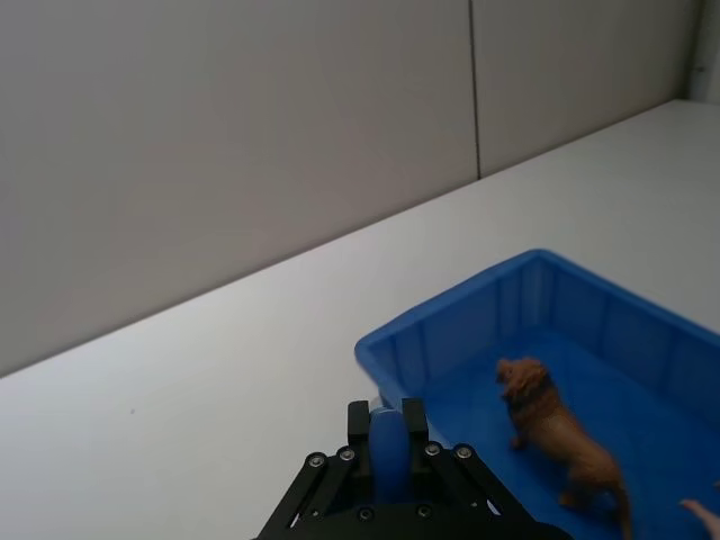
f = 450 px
Given the spot at 246,28 and the spot at 649,153, the farther one from the lens is the spot at 649,153.
The spot at 234,235 and the spot at 573,64 differ in depth, and the closer of them is the spot at 234,235.
The image puts the spot at 47,333 at a depth of 44.9 cm.
The spot at 47,333 and the spot at 246,28 are 36.5 cm apart.
The camera sees the spot at 210,421 at a depth of 35.3 cm.
